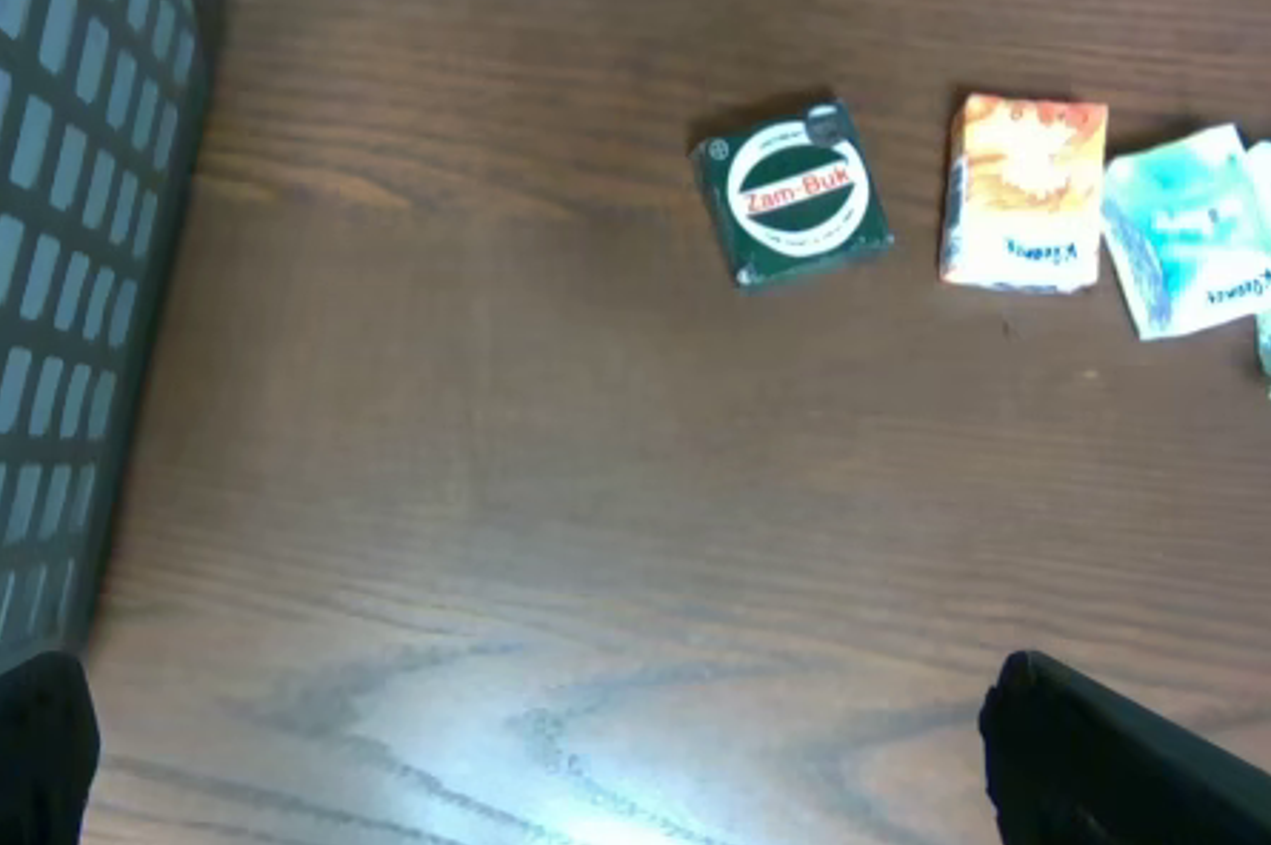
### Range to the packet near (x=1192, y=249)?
Its depth is about 0.351 m.

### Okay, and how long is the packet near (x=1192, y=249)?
I'd say 0.073 m.

